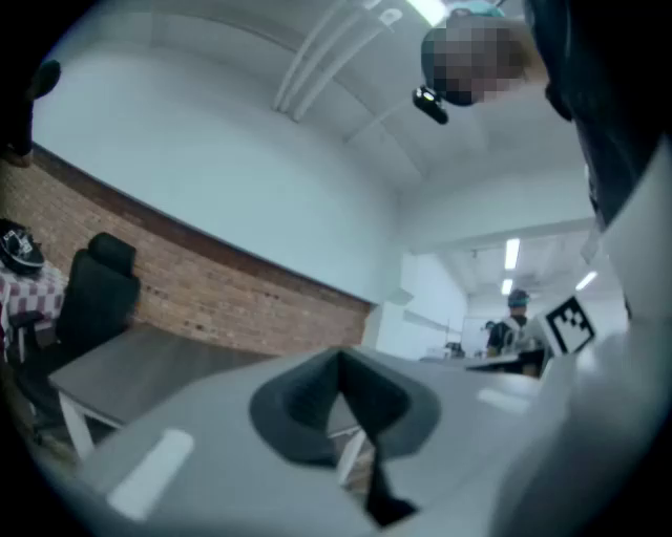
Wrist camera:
Q: Which one is more distant from the lens: point (217, 347) or point (284, 275)?
A: Point (284, 275), by depth.
Q: Which one is more distant from the lens: point (318, 151) or point (467, 325)?
A: Point (467, 325), by depth.
Q: Which one is more distant from the lens: point (450, 326) or point (342, 164)?
A: Point (450, 326), by depth.
